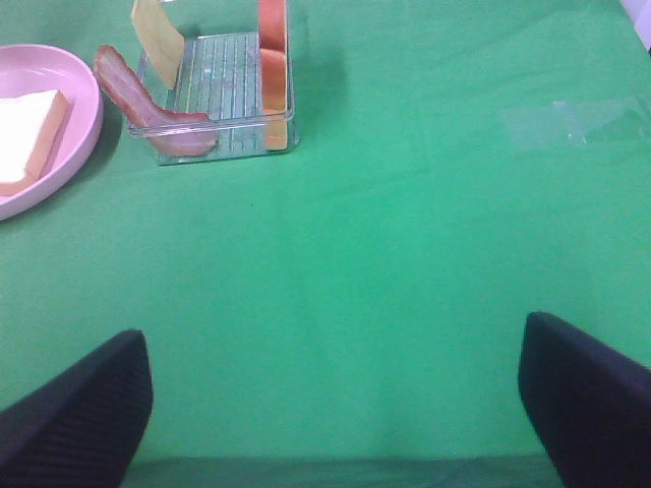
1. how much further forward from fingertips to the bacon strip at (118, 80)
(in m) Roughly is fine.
0.30 m.
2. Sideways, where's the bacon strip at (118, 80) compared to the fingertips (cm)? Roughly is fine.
Left 15 cm.
